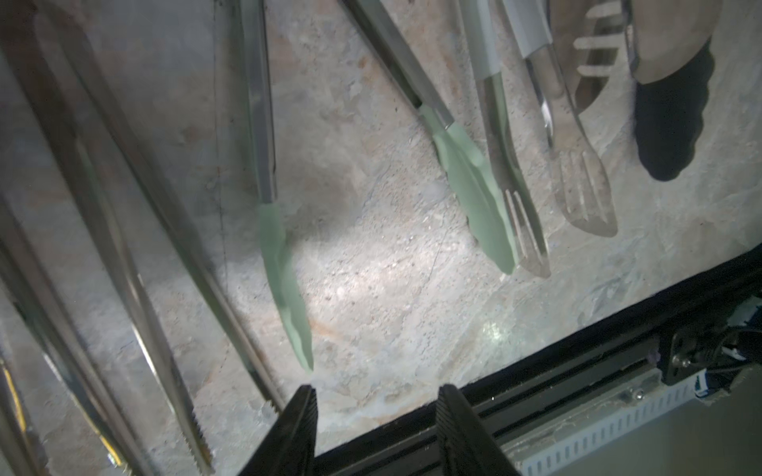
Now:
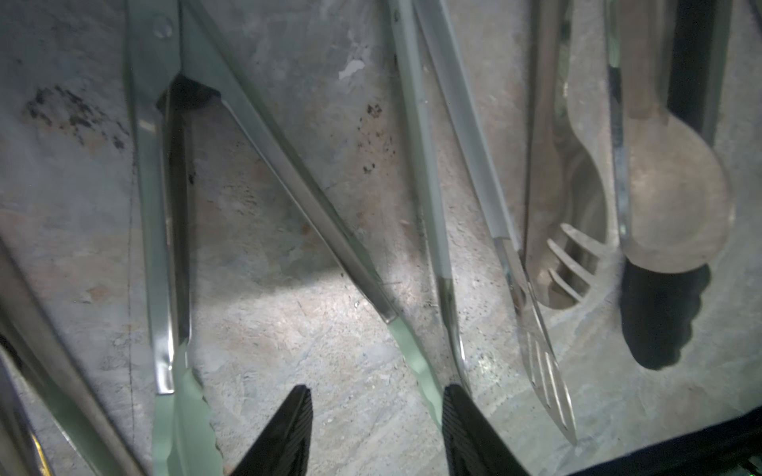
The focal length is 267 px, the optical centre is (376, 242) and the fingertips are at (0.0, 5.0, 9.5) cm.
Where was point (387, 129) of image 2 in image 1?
out of view
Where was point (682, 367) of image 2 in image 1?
[693, 201]
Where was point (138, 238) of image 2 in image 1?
[222, 76]
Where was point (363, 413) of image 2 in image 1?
[422, 256]
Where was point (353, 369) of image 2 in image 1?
[411, 209]
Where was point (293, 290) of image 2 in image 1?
[355, 126]
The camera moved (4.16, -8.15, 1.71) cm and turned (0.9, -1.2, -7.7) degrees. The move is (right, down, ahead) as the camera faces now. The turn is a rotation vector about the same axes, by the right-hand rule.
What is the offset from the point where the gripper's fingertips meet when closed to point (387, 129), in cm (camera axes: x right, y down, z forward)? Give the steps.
Same point in image 1: out of view, so can't triangulate
Depth ≈ 12.1 cm
Right of the camera ≈ 0.5 cm
Down from the camera ≈ -4.8 cm
From the fingertips = (right, down, depth) − fingertips = (0.5, -4.8, 12.1) − (0.0, 5.0, 9.5) = (0.5, -9.8, 2.6) cm
Between the fingers? no
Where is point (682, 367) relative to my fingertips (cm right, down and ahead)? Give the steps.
Same point in image 1: (693, 201)
Lens distortion: small, but non-square pixels can throw off triangulation
Depth ≈ 20.2 cm
Right of the camera ≈ 23.3 cm
Down from the camera ≈ 8.9 cm
From the fingertips = (right, down, depth) − fingertips = (23.3, 8.9, 20.2) − (0.0, 5.0, 9.5) = (23.3, 3.9, 10.7) cm
Between the fingers? no
